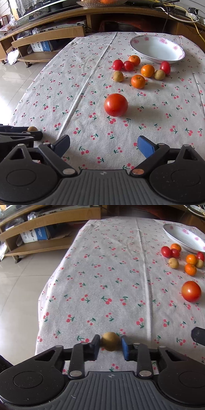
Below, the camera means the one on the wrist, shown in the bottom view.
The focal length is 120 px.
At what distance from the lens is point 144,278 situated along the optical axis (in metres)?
0.22

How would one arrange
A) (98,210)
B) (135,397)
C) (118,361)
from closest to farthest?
1. (135,397)
2. (118,361)
3. (98,210)

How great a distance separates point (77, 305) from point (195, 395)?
19.3 cm

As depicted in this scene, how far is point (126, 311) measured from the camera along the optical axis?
189mm

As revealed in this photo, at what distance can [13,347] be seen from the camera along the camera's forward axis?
42.5cm

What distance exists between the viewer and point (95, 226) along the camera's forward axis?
34.3 centimetres

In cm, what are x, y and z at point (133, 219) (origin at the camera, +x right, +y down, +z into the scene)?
(12.1, -37.6, 38.4)

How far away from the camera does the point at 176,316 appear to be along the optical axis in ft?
0.59

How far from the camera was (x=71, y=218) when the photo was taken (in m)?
0.39

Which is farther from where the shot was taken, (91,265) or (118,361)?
(91,265)

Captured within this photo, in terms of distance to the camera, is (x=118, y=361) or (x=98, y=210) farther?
(x=98, y=210)

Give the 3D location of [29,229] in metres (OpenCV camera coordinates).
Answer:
(-0.405, -0.419, 0.437)

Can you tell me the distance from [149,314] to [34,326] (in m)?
0.49

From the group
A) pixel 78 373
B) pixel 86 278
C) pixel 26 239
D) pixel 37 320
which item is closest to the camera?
pixel 78 373

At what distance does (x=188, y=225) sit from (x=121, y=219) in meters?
0.34

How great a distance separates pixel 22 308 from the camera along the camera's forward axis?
1.697 feet

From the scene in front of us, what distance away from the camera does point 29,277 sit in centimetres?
61.5

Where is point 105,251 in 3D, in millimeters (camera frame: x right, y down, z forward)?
(6, -136, 264)

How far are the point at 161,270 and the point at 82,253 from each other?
18.7 cm

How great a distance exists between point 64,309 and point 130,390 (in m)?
0.17

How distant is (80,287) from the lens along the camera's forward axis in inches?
8.46

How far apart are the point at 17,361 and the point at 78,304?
1.581ft

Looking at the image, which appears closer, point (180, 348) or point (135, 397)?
point (135, 397)
